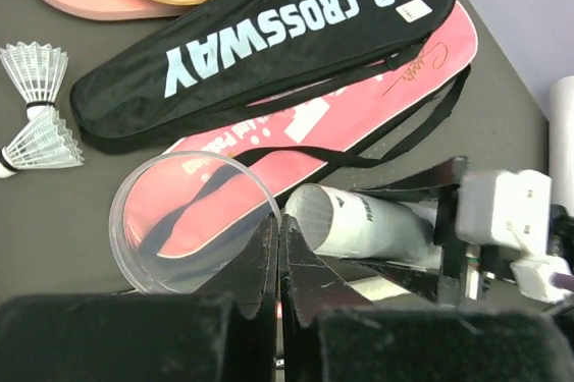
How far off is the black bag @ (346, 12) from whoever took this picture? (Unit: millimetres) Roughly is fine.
It's 616 mm away.
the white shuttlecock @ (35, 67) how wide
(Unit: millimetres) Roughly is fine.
Around 56 mm, I'd say.
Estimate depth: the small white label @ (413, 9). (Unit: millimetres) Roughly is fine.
About 664 mm.
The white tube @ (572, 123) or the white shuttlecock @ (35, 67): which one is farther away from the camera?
The more distant is the white tube.
